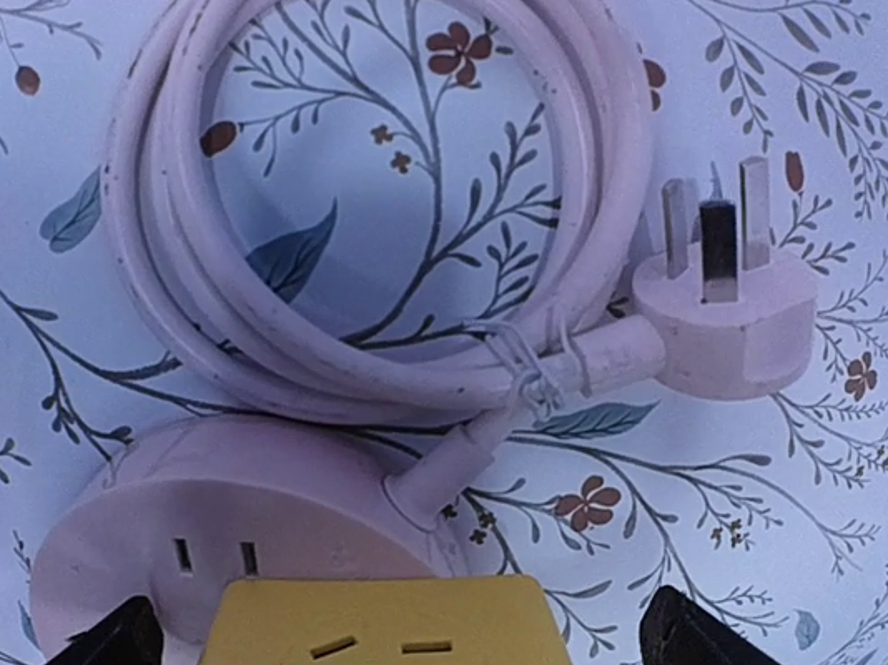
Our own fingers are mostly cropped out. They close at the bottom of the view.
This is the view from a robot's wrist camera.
### Q: lateral offset of the yellow block at column 416, row 660 from the end effector's fingertips. Answer in a sentence.
Centering the tool tip on the yellow block at column 416, row 660 calls for a sideways translation of 0.2 centimetres to the right.

